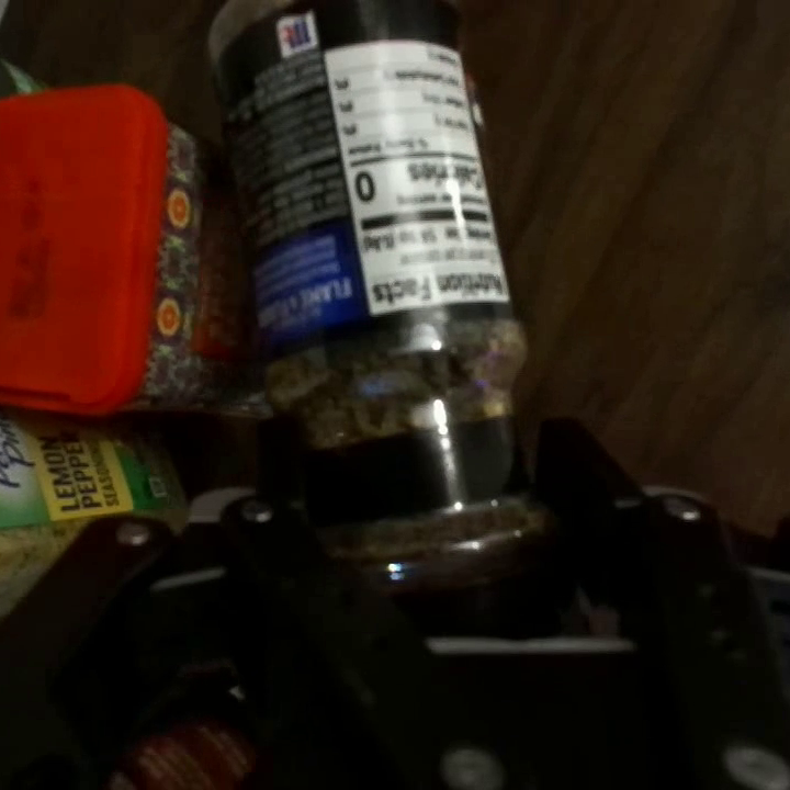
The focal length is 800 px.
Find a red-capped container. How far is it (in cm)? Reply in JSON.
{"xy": [104, 322], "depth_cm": 15.5}
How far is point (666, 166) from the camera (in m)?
0.186
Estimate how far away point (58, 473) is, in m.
0.187
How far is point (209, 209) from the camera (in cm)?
17.3
